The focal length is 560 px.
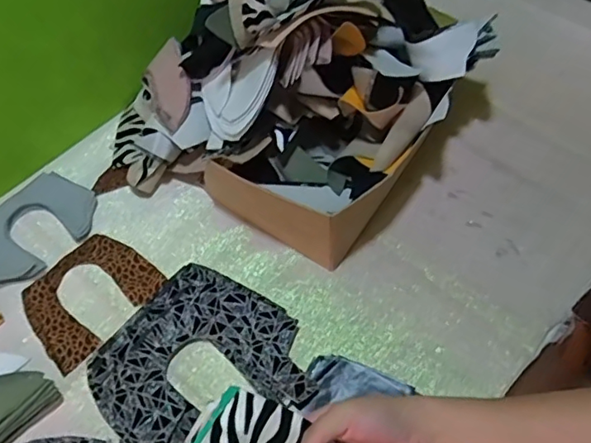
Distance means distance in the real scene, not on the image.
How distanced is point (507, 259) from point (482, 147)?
0.16 meters

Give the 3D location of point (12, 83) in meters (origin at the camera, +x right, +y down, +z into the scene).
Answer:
(-0.325, -0.158, 0.633)

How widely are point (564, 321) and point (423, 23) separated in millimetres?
353

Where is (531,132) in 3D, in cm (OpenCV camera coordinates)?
(29.7, -11.2, 71.9)

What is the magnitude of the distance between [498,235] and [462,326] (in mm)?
117

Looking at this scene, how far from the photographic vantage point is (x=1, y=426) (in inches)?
21.11

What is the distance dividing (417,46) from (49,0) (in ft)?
1.37

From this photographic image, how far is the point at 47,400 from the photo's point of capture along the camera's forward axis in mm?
560

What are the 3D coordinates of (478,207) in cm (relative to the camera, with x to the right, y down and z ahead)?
(21.5, -1.7, 67.2)

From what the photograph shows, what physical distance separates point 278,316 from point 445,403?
21.1 centimetres

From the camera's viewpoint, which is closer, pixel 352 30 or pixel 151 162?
pixel 352 30

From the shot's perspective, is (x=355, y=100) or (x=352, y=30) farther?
(x=355, y=100)

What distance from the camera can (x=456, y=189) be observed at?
26.98 inches

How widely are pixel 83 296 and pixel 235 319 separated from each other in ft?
0.60

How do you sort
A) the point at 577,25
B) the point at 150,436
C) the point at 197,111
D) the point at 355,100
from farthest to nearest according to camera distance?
the point at 577,25
the point at 197,111
the point at 355,100
the point at 150,436

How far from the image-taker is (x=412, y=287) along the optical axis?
0.62 m

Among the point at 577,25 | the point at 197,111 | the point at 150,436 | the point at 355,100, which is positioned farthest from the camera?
the point at 577,25

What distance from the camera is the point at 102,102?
77.9cm

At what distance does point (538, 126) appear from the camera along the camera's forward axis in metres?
0.72

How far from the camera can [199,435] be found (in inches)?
16.07

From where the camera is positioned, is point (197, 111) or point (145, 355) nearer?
point (145, 355)

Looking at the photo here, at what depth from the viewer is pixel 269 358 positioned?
1.869 ft

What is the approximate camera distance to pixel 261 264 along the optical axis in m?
0.64
